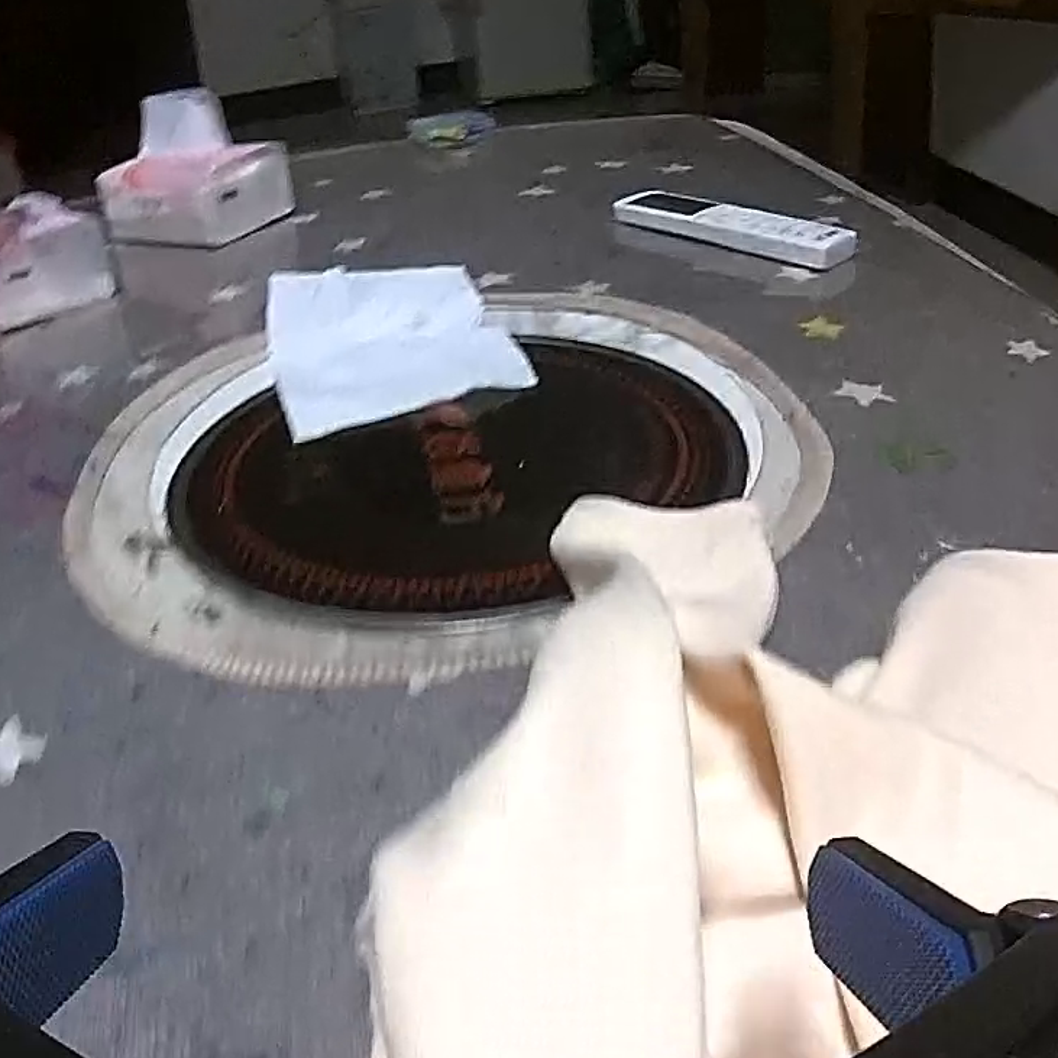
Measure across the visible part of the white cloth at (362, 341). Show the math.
Actual size ~ 11.6 cm
Edges: (265, 365), (485, 312)
Size in pixels = sqrt((485 - 265)**2 + (365 - 312)**2) = 226 px
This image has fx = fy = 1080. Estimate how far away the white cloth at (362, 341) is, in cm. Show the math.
Distance = focal length * actual size / size in pixels = 1080 * 11.6 / 226 = 55.4 cm
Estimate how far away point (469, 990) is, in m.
0.178
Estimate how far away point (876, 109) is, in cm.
288.0
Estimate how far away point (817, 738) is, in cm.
22.0
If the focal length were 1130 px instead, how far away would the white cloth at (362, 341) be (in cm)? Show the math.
Distance = focal length * actual size / size in pixels = 1130 * 11.6 / 226 = 58.0 cm
